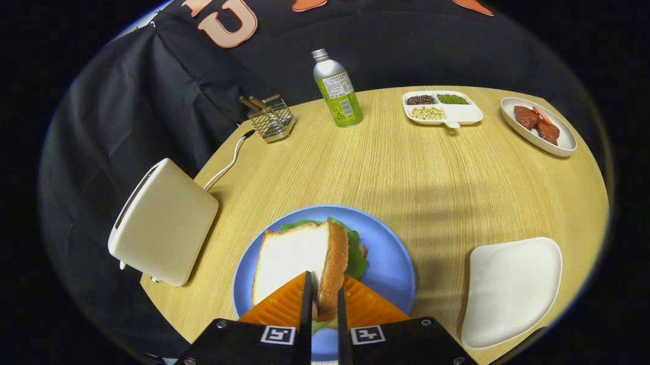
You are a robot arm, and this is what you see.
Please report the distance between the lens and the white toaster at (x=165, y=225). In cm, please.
23.7
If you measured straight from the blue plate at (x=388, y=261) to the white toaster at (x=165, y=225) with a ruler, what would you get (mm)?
329
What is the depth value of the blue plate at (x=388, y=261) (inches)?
6.9
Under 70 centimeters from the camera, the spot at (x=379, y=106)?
yes
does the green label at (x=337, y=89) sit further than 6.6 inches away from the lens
yes
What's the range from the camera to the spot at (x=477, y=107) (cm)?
28.0
